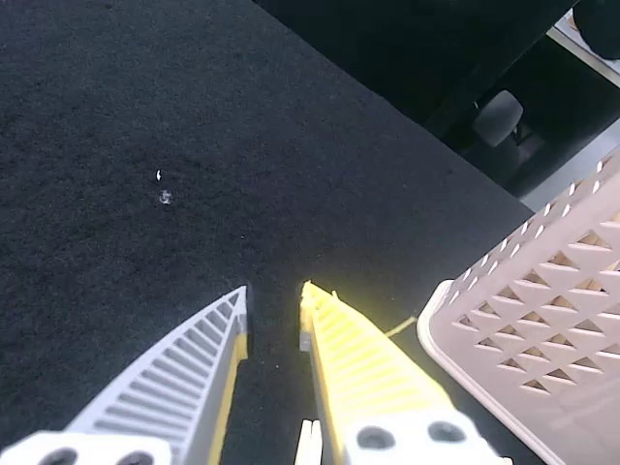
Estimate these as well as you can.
Operator: So how far away from us is the basket wall at <542, 310> in this picture?
A: 211 millimeters
B: 357 millimeters
Robot: A
Operator: So how far away from us is the point at <596, 340> in this picture?
A: 202 millimeters
B: 427 millimeters
Robot: A
Operator: So how far away from us is the point at <264, 299> in this picture?
A: 236 millimeters
B: 400 millimeters
C: 679 millimeters
D: 139 millimeters
Robot: A
Operator: So how far away from us is the point at <33, 72> in this picture?
A: 139 millimeters
B: 265 millimeters
Robot: B
Operator: So how far away from us is the point at <549, 263> in this picture?
A: 52 millimeters
B: 201 millimeters
C: 128 millimeters
D: 81 millimeters
Robot: B
Operator: So how far away from us is the point at <345, 328> in this picture?
A: 75 millimeters
B: 114 millimeters
C: 172 millimeters
D: 50 millimeters
Robot: B
Operator: Does the point at <507, 399> fall at a range of less than 300 millimeters from the camera?
A: No
B: Yes
Robot: B
Operator: Distance from the basket wall at <542, 310> to the point at <596, 340>?
A: 140 millimeters
B: 44 millimeters
C: 79 millimeters
D: 25 millimeters
Robot: D
